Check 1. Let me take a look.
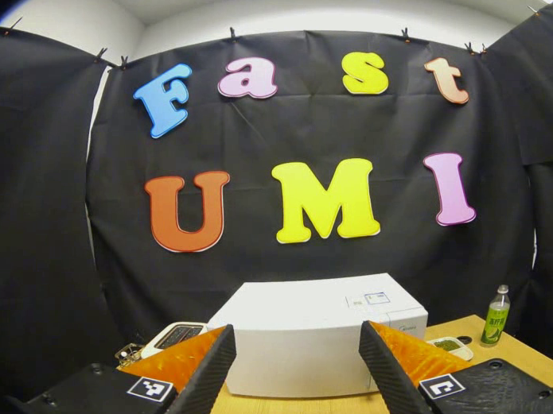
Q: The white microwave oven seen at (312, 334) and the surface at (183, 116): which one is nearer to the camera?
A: the white microwave oven seen at (312, 334)
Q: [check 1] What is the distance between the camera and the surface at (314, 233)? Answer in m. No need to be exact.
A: Depth: 0.80 m.
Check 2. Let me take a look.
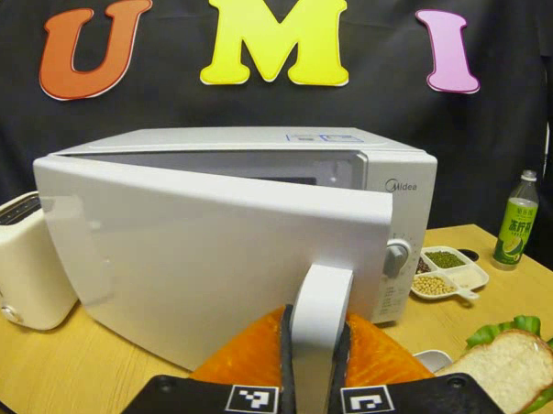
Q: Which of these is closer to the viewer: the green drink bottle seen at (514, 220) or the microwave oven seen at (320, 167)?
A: The microwave oven is closer to the camera.
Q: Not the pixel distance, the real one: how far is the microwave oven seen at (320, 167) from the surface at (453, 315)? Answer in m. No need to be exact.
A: The distance is about 0.31 m.
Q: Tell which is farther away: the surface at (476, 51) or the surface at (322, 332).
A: The farther one is the surface at (476, 51).
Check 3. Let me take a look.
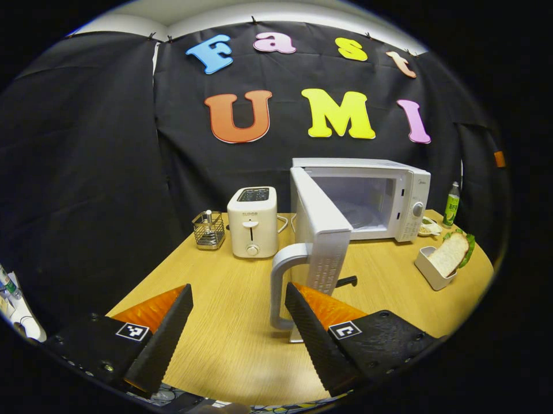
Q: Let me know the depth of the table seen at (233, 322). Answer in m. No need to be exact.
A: It's about 0.26 m away.
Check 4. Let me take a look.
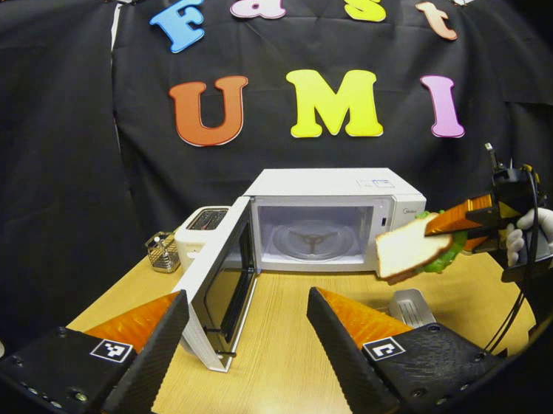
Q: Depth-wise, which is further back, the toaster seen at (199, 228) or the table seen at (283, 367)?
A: I'd go with the toaster.
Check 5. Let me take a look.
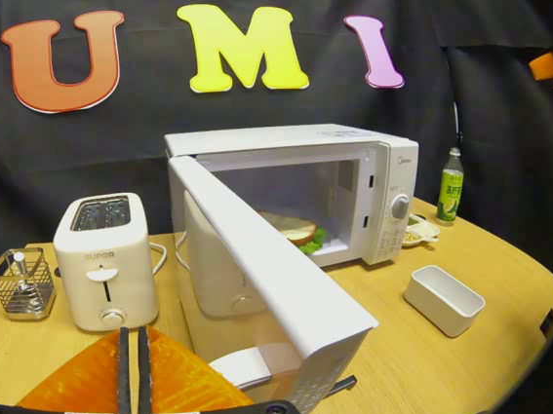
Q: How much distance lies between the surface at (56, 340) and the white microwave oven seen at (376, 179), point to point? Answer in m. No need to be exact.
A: Roughly 0.55 m in a straight line.
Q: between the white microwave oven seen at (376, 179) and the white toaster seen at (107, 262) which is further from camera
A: The white microwave oven is more distant.
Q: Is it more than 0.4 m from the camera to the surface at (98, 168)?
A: Yep.
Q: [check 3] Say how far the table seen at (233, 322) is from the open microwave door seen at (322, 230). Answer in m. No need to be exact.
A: Around 0.27 m.
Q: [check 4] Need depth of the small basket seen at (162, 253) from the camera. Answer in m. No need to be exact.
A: 0.56 m, roughly.
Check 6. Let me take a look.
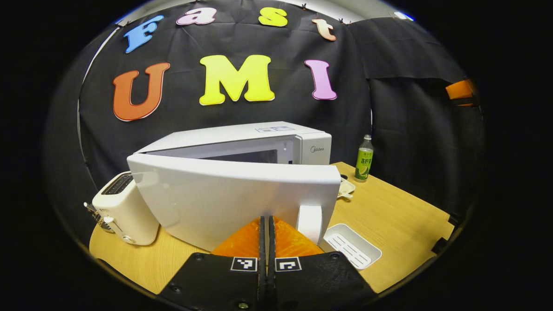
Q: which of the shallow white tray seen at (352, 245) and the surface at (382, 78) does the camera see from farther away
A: Looks like the surface at (382, 78).
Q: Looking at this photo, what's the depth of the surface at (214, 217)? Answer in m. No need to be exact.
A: The depth is 0.15 m.
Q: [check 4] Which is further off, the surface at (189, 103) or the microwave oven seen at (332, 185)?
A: The surface at (189, 103) is deeper.
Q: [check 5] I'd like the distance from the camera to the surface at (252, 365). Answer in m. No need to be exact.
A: It's roughly 0.13 m from the lens.
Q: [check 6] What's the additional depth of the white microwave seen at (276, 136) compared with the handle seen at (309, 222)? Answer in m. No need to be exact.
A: Around 0.16 m, I think.
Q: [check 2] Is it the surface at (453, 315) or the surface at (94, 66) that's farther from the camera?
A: The more distant is the surface at (94, 66).
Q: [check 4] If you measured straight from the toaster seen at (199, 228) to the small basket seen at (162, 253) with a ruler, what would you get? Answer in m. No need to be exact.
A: approx 0.15 m
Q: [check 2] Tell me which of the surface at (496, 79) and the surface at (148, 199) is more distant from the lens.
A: The surface at (496, 79) is farther.
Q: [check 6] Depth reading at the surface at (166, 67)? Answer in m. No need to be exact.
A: Around 0.40 m.
